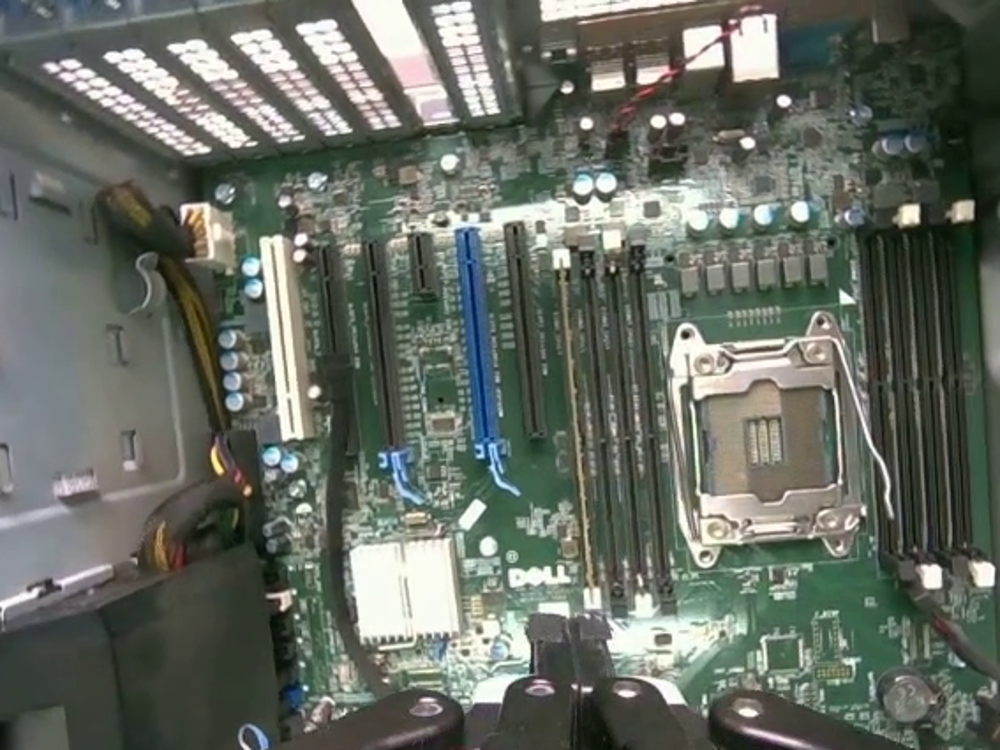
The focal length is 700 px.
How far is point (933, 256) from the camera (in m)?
0.28
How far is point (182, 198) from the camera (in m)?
0.30
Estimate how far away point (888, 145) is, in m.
0.28
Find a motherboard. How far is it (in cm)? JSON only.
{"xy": [660, 334], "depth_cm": 29.4}
